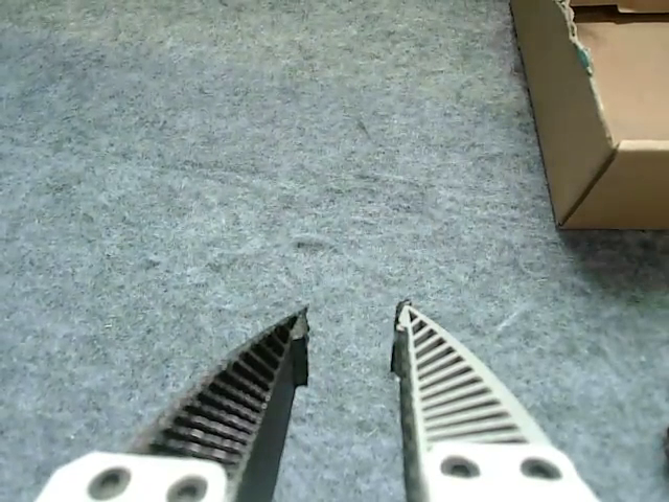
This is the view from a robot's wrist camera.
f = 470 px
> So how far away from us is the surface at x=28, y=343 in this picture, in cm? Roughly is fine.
Approx. 19 cm.
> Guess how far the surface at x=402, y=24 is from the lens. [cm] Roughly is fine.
Approx. 26 cm.
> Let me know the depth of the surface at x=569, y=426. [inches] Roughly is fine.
Approx. 6 in.
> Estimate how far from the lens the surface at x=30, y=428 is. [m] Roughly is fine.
Approx. 0.17 m.
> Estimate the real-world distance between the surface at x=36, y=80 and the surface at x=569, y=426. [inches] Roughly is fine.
Approx. 12 in.
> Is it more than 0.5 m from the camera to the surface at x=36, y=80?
No.
